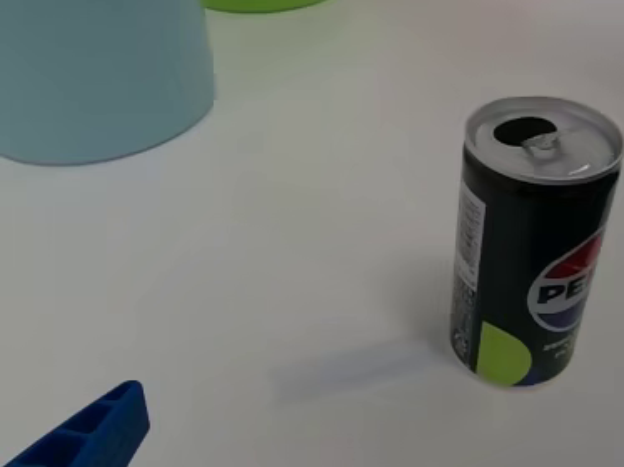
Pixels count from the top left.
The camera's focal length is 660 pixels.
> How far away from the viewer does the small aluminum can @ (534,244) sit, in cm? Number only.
21.4
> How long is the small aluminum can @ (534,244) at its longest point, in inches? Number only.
4.5
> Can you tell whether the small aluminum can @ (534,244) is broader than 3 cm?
yes
